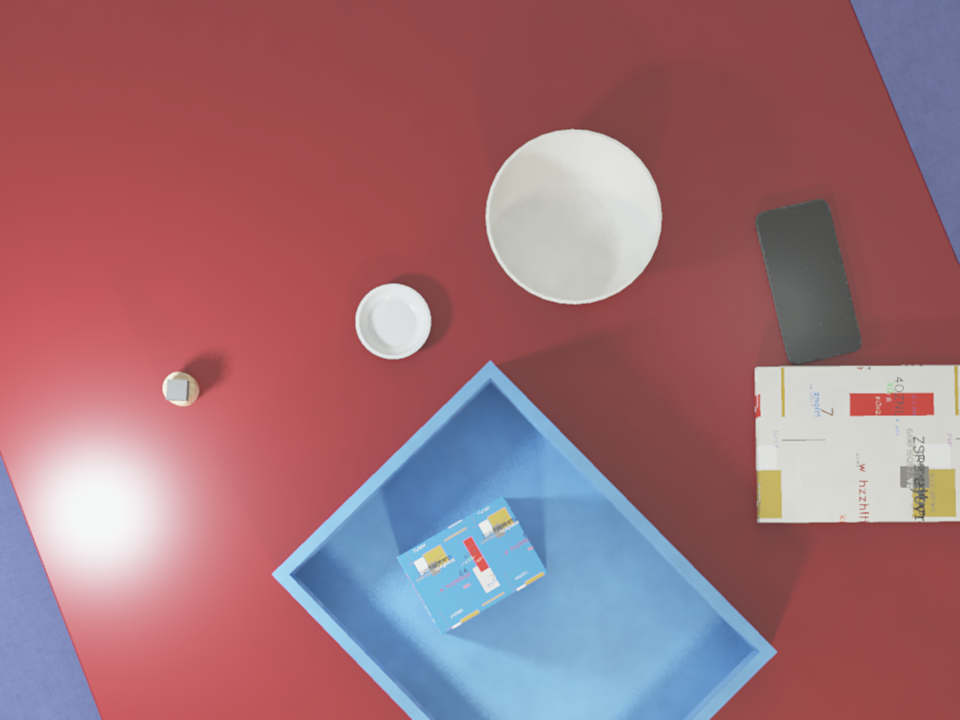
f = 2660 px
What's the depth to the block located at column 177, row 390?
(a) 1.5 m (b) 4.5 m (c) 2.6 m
(c)

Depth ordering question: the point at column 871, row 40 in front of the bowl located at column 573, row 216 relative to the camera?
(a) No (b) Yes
(a)

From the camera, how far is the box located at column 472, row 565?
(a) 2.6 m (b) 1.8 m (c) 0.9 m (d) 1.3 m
(a)

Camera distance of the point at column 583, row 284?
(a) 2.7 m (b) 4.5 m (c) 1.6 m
(a)

